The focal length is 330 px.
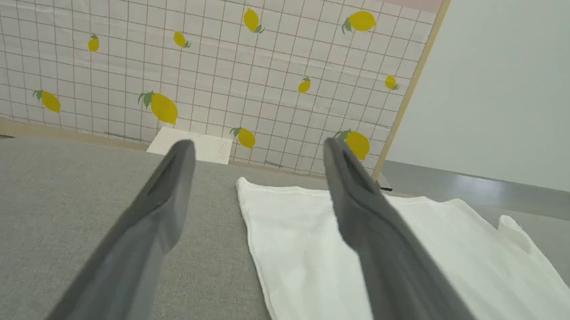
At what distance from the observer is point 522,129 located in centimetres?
126.1

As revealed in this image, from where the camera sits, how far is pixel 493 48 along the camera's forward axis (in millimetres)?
1091

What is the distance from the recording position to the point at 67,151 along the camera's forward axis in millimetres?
442

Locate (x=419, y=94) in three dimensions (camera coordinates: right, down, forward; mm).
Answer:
(453, -226, 1159)

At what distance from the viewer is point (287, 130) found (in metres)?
1.022

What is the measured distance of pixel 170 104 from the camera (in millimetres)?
954

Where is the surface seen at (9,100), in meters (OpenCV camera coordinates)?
(-0.855, -0.180, 0.919)

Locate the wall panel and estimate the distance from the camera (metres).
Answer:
(168,44), 0.858 metres

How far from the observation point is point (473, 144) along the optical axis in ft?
4.205

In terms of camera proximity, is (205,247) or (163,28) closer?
(205,247)

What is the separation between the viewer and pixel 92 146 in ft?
1.533

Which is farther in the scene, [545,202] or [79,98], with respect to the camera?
[545,202]

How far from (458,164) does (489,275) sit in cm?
100.2

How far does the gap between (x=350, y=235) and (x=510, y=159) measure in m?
1.486

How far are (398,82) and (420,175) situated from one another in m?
0.524

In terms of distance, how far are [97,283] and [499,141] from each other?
1468mm

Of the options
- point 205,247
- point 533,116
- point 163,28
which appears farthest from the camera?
point 533,116

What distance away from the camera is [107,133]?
99.7 centimetres
